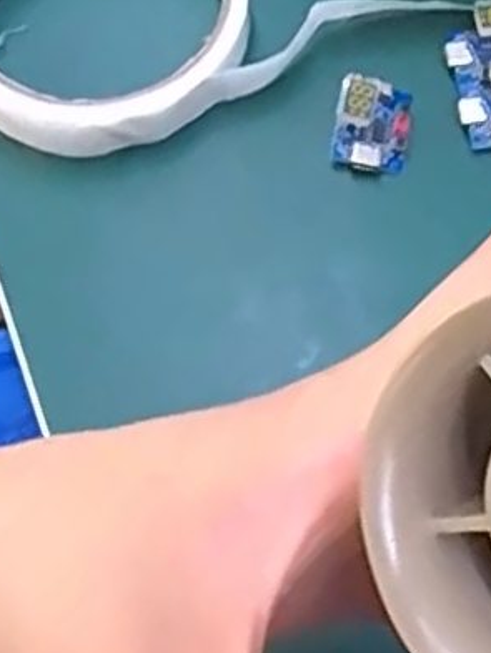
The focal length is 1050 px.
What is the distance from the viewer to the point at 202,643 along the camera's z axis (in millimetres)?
146

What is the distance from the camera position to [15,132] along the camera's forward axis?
0.31 meters

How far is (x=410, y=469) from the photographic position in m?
0.13

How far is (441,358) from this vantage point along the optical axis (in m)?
0.13

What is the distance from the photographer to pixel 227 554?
0.510 ft

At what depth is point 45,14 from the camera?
34.6 cm
